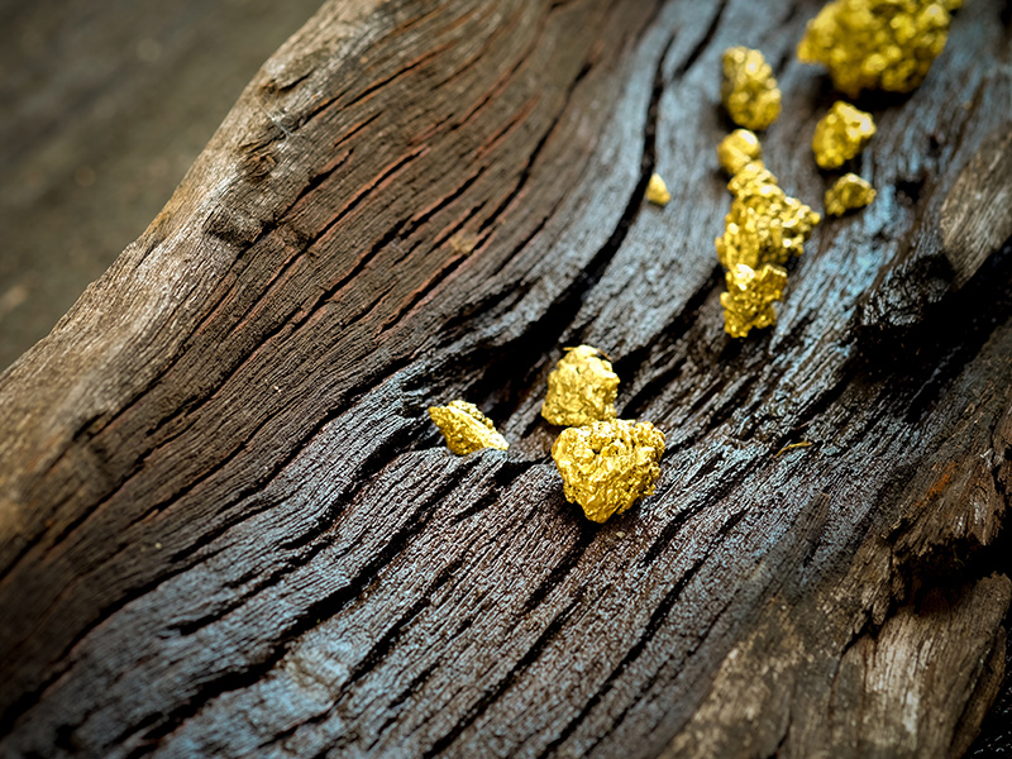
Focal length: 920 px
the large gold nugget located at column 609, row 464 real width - 0.5 in.
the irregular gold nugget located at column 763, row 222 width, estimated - 0.5 in.
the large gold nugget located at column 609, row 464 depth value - 3.9 in.
